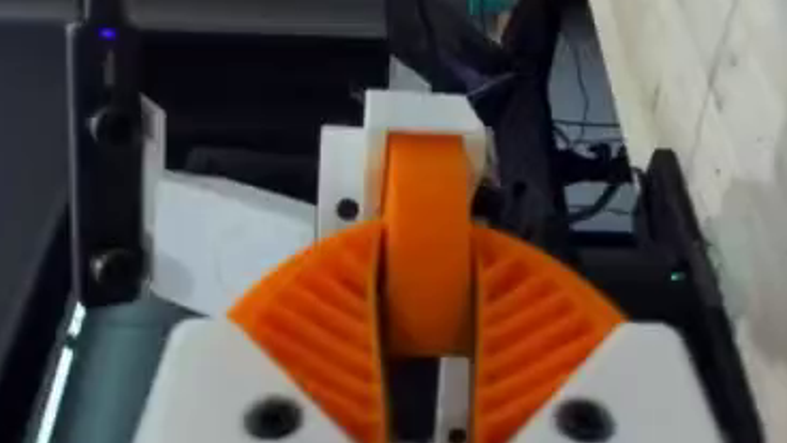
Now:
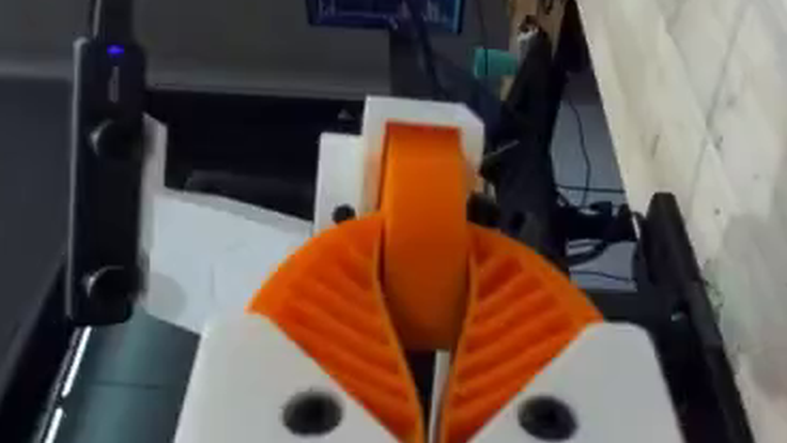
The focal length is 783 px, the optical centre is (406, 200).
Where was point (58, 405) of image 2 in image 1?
[67, 346]
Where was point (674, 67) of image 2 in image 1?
[676, 20]
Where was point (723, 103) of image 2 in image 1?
[726, 62]
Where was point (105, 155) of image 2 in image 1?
[104, 141]
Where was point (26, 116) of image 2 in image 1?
[18, 63]
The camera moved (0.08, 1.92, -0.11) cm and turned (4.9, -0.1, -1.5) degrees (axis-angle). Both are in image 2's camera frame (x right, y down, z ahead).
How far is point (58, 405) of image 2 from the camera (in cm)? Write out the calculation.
Same point in image 1: (67, 346)
Lens distortion: small
With the camera's turn undone = (67, 346) rotated by (-4.9, 0.1, 1.5) degrees = (57, 407)
Parallax in y = 407 - 405 = 2 px, too small to triangulate
Depth ≈ 250.3 cm
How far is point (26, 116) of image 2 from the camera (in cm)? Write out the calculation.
Same point in image 1: (18, 63)
Lens distortion: small
With the camera's turn undone = (18, 63) rotated by (-4.9, 0.1, 1.5) degrees = (27, 121)
Parallax in y = 121 - 116 = 5 px, too small to triangulate
Depth ≈ 285.2 cm
